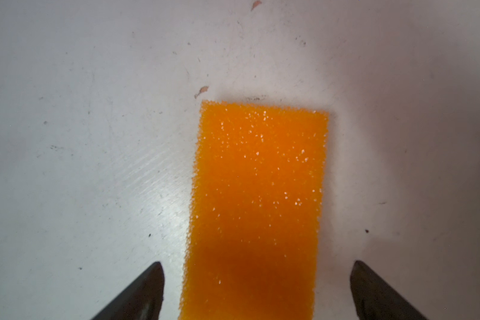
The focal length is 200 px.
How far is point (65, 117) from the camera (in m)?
0.14
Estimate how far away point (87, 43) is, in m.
0.14
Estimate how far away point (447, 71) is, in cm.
12.2
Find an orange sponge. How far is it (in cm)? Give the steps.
Location: (260, 154)
Edges: (191, 215), (318, 227)
Apparent span = √((318 − 191)² + (227 − 215)²) = 128 px
Actual span ≈ 7.8 cm
Depth = focal length × actual span ÷ apparent span = 200 × 7.8 ÷ 128 = 12.2 cm
